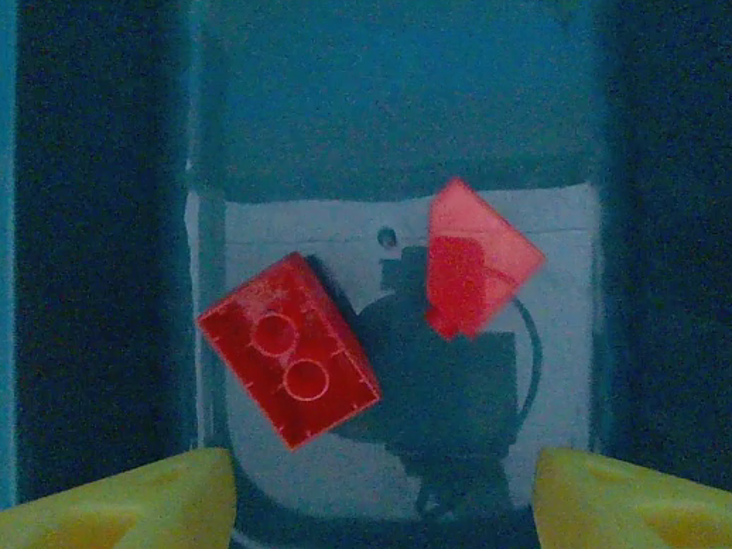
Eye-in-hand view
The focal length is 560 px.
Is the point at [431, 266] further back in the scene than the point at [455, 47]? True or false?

False

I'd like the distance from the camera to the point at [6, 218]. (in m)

0.122 metres

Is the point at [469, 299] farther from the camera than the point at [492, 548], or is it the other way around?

The point at [492, 548]

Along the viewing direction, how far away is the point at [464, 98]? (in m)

0.172 metres

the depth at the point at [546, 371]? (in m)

0.170 metres

